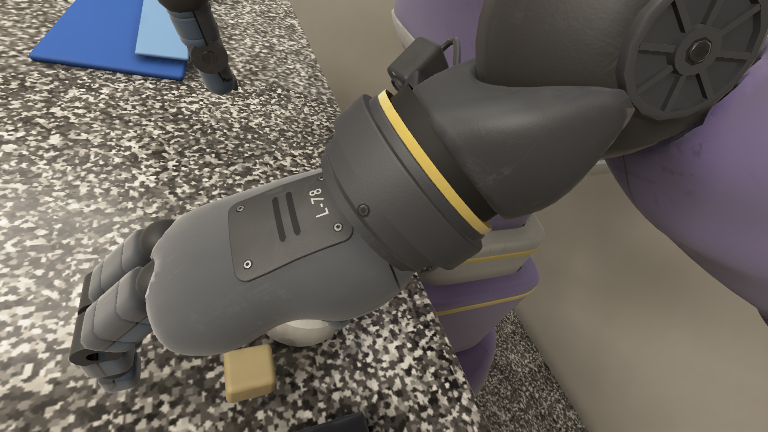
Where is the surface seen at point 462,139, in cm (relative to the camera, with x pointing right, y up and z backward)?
(2.0, 1.9, -9.2)

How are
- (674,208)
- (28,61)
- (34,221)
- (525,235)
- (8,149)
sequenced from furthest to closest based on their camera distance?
(525,235) → (28,61) → (8,149) → (34,221) → (674,208)

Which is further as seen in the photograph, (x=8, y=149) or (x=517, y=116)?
(x=8, y=149)

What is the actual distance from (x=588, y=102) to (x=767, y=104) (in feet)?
0.152

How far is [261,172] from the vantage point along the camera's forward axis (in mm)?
333

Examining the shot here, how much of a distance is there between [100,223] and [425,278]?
0.484 metres

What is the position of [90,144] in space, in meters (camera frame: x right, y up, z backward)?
(-0.240, 0.059, -0.298)

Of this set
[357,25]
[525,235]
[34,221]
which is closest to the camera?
[34,221]

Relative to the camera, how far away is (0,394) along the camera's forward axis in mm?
175

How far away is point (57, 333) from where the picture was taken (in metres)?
0.200

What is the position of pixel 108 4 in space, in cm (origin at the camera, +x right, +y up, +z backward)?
(-34.0, 26.1, -44.8)

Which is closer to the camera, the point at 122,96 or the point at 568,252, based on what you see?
the point at 122,96

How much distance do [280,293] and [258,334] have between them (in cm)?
1.8

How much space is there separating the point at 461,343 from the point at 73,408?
764 mm

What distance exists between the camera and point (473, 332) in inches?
31.70

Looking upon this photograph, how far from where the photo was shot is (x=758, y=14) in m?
0.075

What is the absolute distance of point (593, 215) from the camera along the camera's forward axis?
3.291ft

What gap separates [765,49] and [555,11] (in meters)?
0.053

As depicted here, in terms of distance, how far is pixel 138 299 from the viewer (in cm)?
12.7

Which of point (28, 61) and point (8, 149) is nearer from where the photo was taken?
point (8, 149)

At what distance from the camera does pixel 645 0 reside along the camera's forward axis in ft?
0.243

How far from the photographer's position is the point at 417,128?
10.0 cm

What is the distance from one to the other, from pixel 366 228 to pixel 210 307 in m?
0.055
